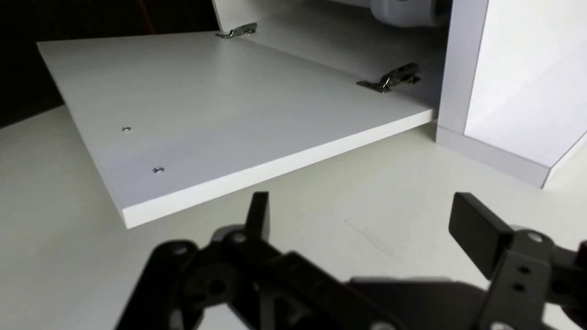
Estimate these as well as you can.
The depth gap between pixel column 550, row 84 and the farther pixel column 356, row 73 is 10.6 cm.
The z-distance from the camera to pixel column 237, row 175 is 29.3 cm.
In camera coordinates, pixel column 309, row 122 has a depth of 39.7 cm.
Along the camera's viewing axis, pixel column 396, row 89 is 52.1 cm out.
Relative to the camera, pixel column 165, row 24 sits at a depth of 110.1 cm.
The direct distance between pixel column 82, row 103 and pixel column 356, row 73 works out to 42.1 cm.
